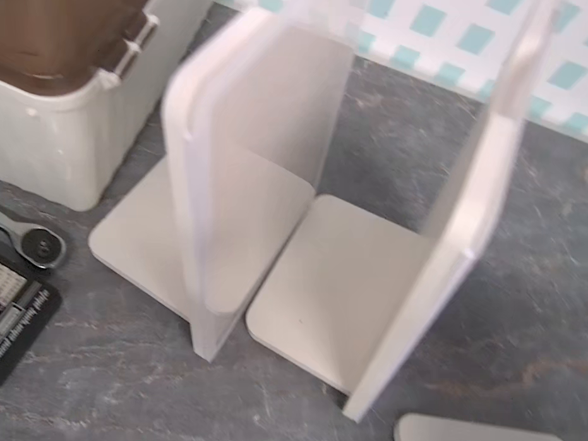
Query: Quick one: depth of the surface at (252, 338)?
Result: Approximately 31.6 centimetres.
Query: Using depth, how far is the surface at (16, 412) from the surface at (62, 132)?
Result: Approximately 16.8 centimetres.
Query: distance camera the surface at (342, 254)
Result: Approximately 37.2 centimetres.
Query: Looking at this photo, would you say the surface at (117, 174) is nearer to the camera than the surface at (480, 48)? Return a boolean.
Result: True
